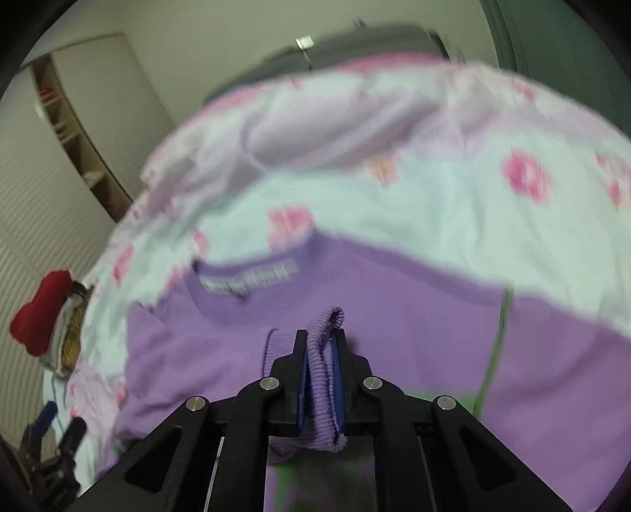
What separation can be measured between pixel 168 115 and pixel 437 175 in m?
2.521

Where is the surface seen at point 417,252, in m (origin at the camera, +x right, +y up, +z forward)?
(0.072, 0.014, 0.168)

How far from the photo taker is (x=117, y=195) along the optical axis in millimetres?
1246

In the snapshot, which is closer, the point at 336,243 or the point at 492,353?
the point at 492,353

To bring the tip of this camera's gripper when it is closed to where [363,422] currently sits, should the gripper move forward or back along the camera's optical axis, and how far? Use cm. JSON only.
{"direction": "back", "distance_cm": 6.5}

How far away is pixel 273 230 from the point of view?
0.214 meters

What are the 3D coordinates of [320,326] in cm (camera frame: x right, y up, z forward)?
(0.1, -2.7, 11.9)

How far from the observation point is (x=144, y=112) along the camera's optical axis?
4.429 feet

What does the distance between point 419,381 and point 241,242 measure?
19.4cm

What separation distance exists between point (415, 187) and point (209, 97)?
1.956 metres

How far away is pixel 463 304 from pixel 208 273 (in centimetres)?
22.5

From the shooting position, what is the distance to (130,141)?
4.121 feet

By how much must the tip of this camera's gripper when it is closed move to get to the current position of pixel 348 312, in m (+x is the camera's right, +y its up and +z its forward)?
(0.017, 0.011, 0.021)

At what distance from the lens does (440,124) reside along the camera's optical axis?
0.785 feet

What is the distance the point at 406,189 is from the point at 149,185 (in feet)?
2.435

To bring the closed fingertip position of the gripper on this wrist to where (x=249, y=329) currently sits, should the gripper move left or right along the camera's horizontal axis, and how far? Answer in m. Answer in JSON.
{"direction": "left", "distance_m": 0.053}

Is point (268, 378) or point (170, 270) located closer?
point (268, 378)

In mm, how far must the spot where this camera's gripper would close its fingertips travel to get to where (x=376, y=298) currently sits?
44

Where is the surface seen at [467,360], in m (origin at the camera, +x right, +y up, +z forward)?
(0.079, -0.048, 0.106)

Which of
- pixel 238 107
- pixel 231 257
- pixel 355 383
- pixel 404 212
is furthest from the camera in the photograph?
pixel 238 107

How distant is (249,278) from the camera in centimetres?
20.2

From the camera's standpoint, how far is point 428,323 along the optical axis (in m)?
0.127

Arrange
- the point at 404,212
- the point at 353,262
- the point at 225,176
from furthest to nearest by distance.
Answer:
the point at 225,176
the point at 404,212
the point at 353,262

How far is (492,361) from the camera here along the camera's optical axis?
0.324ft

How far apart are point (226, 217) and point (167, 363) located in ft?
0.561

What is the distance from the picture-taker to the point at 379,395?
7.0 centimetres

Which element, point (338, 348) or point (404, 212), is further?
point (404, 212)
